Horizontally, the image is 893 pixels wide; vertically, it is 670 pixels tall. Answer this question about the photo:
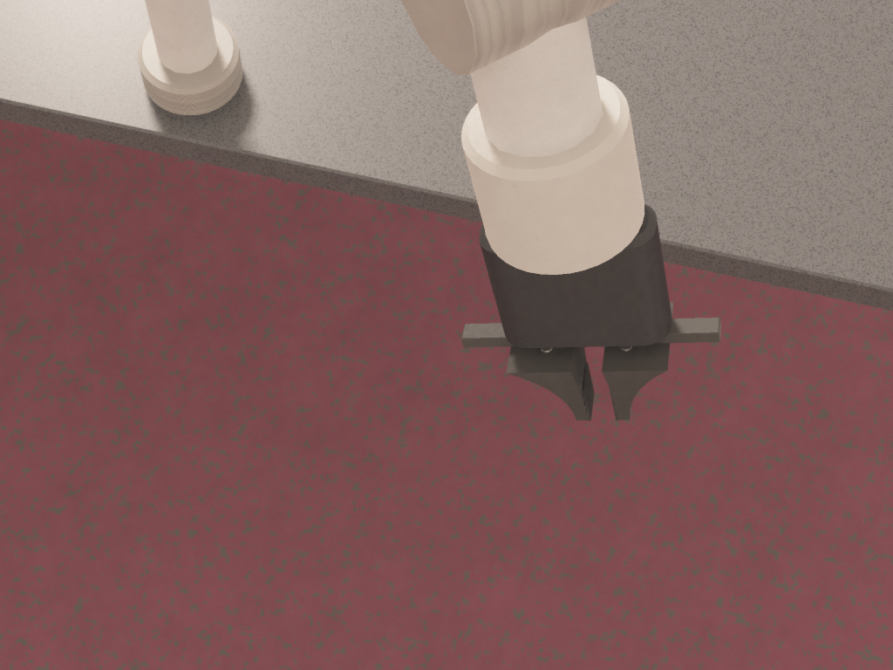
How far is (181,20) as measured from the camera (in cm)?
108.1

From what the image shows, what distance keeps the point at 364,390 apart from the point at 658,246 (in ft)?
4.448

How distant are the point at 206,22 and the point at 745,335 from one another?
42.29 inches

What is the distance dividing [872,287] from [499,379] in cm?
88.0

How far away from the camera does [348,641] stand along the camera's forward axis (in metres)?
1.797

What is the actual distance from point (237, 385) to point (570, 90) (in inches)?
56.98

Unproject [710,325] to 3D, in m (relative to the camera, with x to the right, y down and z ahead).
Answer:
(0.110, -0.004, 0.635)

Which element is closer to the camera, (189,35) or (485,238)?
(485,238)

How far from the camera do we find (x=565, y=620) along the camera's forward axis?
1.814 m

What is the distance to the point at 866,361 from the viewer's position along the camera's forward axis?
197.5 centimetres

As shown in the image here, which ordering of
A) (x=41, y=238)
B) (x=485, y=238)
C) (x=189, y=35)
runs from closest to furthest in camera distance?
(x=485, y=238)
(x=189, y=35)
(x=41, y=238)

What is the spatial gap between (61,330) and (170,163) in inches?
11.13

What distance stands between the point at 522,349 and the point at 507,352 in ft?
4.310

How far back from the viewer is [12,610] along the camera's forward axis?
180.4 cm

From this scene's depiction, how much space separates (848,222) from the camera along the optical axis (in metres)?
1.133

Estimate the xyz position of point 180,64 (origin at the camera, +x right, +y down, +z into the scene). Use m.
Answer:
(-0.196, -0.200, 1.127)

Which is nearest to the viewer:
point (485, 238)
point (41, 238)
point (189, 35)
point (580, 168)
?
point (580, 168)

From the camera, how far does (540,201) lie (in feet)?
1.817

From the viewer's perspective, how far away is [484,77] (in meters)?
0.533

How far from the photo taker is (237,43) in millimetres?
1154

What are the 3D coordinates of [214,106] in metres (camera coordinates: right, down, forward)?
(-0.176, -0.173, 1.156)

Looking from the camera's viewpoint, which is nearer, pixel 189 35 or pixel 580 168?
pixel 580 168

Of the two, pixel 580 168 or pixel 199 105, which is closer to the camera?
pixel 580 168
